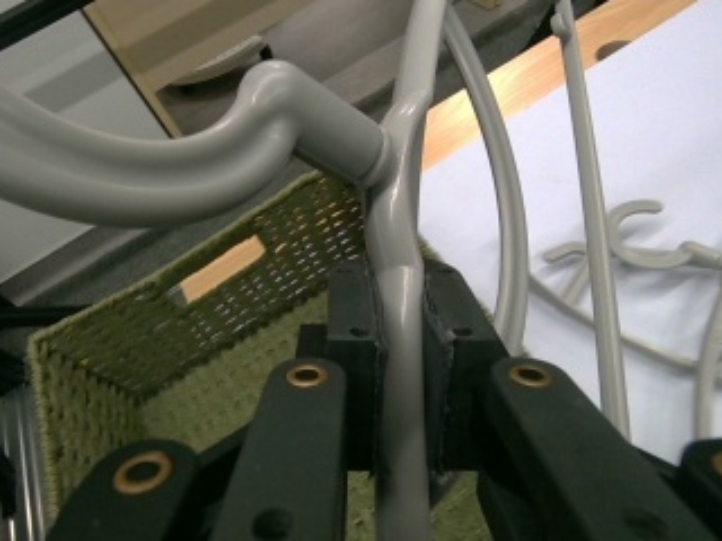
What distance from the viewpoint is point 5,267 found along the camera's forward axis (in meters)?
1.317

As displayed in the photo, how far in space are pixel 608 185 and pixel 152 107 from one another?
3.974 ft

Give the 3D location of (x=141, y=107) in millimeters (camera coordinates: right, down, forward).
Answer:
(-582, -433, 1266)

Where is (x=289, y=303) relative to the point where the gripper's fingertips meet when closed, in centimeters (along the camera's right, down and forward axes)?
(-6.8, 2.1, 31.7)

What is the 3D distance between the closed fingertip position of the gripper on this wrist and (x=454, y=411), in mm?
38

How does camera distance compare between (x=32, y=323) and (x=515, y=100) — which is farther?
(x=32, y=323)

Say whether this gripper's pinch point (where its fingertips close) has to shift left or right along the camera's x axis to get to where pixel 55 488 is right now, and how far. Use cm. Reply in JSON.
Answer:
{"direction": "left", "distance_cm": 17.1}

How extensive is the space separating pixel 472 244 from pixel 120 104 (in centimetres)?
115.0

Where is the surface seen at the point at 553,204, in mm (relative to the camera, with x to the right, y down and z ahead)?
(168, -58, 433)

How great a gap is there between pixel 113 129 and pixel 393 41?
0.959m

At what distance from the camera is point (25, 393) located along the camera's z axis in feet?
3.908

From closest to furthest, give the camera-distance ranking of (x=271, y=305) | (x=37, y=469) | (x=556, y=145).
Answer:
(x=271, y=305) → (x=556, y=145) → (x=37, y=469)

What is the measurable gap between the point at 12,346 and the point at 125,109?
70.0 centimetres

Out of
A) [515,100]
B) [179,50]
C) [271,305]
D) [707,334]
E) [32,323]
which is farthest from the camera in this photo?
[179,50]

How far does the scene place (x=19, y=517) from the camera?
39.77 inches

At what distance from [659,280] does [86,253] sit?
1464 mm

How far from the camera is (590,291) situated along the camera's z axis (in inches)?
15.02

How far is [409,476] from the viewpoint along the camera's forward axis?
8.5cm

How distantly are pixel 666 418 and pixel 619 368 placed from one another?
3.9 centimetres

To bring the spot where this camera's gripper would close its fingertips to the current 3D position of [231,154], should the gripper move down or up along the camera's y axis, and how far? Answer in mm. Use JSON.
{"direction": "up", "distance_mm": 25}

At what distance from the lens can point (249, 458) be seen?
0.056 meters

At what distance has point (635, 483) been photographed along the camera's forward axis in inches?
2.10

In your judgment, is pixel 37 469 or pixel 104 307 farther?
pixel 37 469

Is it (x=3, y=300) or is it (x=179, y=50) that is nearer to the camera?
(x=3, y=300)

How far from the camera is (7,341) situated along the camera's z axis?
50.08 inches

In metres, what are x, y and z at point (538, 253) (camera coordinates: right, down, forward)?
(0.146, -0.014, 0.409)

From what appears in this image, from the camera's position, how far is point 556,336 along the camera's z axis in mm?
367
